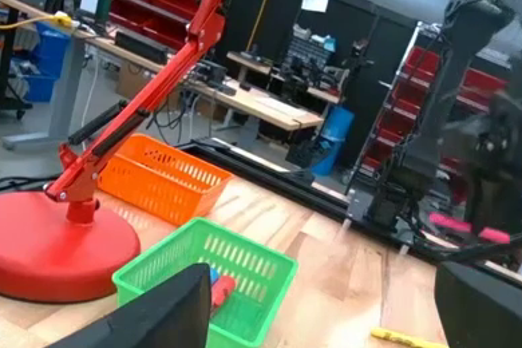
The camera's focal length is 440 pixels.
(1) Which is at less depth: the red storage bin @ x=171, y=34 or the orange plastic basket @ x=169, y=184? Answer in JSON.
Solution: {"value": "orange plastic basket"}
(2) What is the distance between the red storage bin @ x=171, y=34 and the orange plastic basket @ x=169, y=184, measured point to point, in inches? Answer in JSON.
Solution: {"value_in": 210.4}
